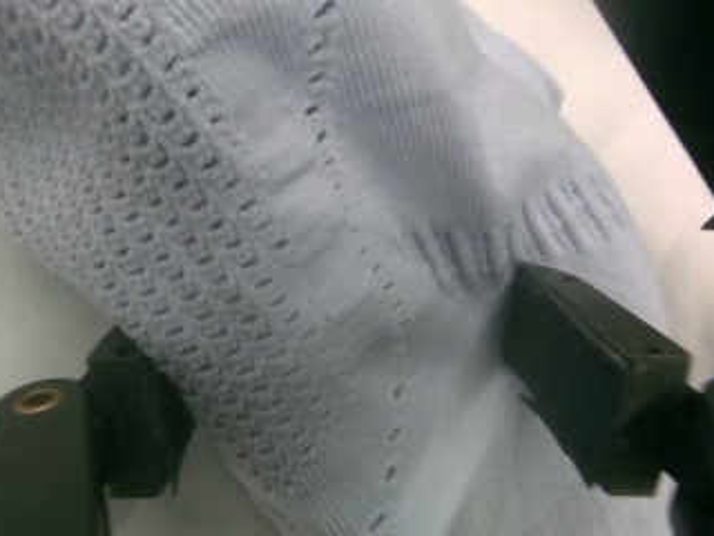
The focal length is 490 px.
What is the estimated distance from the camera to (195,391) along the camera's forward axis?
0.076m

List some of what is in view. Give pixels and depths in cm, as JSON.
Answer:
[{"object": "knit", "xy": [313, 244], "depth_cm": 7.7}]

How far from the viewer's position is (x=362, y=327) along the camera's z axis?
0.082 metres

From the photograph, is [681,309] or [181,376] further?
[681,309]

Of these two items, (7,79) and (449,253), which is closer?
(7,79)

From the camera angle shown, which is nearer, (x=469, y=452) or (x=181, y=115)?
(x=181, y=115)

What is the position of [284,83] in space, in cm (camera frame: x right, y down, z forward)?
(-1.2, -2.9, 7.5)

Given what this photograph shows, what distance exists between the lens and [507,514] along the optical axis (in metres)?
0.097

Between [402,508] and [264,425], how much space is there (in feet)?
0.102

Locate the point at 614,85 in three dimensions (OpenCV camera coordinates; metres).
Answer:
(0.174, -0.124, 0.343)

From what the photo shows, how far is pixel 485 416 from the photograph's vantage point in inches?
3.88

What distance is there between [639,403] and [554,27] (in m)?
0.303

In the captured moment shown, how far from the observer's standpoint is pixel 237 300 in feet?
0.239

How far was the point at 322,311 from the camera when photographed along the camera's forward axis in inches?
3.07

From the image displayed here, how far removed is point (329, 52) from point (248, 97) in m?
0.015

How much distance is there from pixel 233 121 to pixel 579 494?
3.79 inches

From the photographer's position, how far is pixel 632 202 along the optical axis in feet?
0.974

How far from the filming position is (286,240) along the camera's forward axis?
0.074 metres
